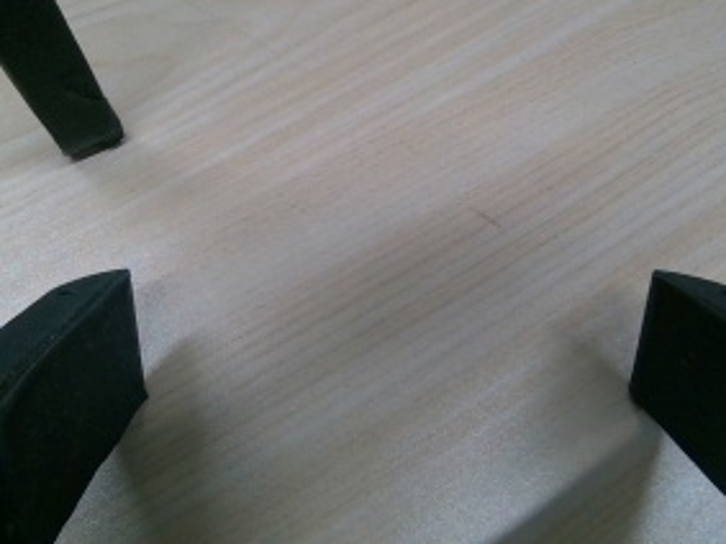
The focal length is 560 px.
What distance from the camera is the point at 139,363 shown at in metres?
0.099

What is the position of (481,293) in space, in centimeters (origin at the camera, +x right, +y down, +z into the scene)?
(2.9, 0.5, 13.9)

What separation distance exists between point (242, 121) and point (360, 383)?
8.3cm

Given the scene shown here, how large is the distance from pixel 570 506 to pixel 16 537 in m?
0.102

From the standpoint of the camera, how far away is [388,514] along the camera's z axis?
0.381ft

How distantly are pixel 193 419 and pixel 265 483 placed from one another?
0.021 meters

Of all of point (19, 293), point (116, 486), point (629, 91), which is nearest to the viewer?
point (116, 486)

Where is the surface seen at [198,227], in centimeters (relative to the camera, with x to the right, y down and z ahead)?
(-4.3, -1.2, 14.2)

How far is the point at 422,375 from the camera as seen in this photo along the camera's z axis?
0.424ft

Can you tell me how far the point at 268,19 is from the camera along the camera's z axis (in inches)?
7.04

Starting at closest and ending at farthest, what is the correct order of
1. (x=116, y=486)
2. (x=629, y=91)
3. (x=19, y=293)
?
(x=116, y=486) → (x=19, y=293) → (x=629, y=91)

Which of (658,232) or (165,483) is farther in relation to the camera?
(658,232)

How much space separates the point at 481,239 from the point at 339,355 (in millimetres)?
48

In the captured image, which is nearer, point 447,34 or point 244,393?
point 244,393

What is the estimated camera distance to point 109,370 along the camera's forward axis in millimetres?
88

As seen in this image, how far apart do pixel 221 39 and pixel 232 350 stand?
0.103 metres

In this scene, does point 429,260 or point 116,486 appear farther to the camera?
point 429,260

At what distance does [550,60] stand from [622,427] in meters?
0.114

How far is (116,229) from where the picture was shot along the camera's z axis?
0.462ft

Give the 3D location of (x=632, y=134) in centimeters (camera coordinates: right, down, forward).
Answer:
(7.8, -4.0, 16.5)

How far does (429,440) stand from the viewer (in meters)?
0.123

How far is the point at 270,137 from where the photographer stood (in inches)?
6.18

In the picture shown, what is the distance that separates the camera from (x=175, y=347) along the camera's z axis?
0.129 m
